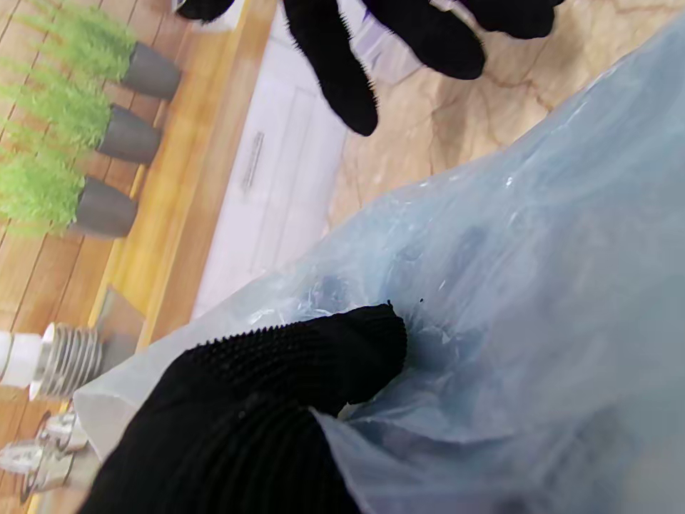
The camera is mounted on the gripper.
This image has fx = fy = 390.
Prompt: What's the length of the vector from the spot at pixel (180, 180) to the spot at pixel (407, 70), in inches? Digits only.
Response: 10.6

Prompt: Quick one: depth of the spot at pixel (407, 70), in inches? Digits only.
Response: 15.6

Prompt: Depth estimate for the spot at pixel (231, 109), please. [inches] Digits only.
Response: 19.0

Prompt: The spot at pixel (28, 298) is how far from the camera, in inches? Digits only.
Response: 13.8

Prompt: How far away does the spot at pixel (180, 180) sit from the point where this was shot, in inches? Digits only.
Response: 17.3

